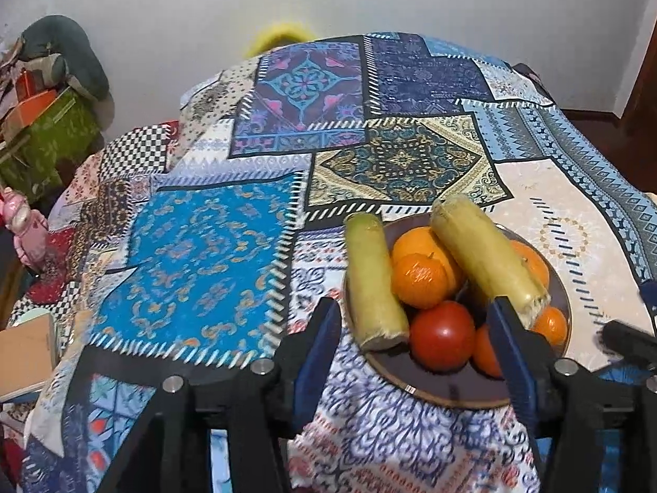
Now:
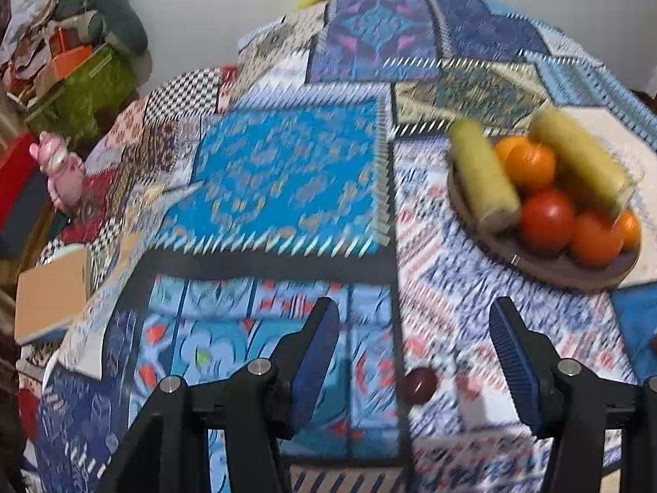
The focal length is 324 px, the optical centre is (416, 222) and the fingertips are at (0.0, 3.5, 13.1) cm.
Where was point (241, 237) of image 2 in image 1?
[155, 344]
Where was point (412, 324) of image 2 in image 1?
[297, 443]
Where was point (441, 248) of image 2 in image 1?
[333, 362]
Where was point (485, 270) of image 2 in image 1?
[373, 391]
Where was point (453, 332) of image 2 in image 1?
[336, 454]
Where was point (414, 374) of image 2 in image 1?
[297, 491]
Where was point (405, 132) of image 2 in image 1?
[315, 218]
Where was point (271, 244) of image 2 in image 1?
[178, 354]
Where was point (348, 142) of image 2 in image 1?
[256, 235]
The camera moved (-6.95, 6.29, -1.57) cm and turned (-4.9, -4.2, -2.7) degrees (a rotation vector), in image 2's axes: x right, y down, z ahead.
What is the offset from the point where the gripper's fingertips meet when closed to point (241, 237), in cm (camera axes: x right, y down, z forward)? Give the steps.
In image 1: (155, 344)
Lens distortion: too large to triangulate
Depth: about 22.8 cm
Right of the camera: about -13.8 cm
Down from the camera: about 1.2 cm
From the fingertips = (right, down, depth) - fingertips = (-13.8, 1.2, 22.8) - (0.0, 3.5, 13.1) = (-13.8, -2.3, 9.7) cm
Between the fingers? no
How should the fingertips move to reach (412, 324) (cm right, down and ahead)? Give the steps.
In image 1: (297, 443)
Lens distortion: too large to triangulate
Depth: about 19.8 cm
Right of the camera: about -0.2 cm
Down from the camera: about 6.5 cm
From the fingertips = (right, down, depth) - fingertips = (-0.2, 6.5, 19.8) - (0.0, 3.5, 13.1) = (-0.2, 3.0, 6.7) cm
Between the fingers? no
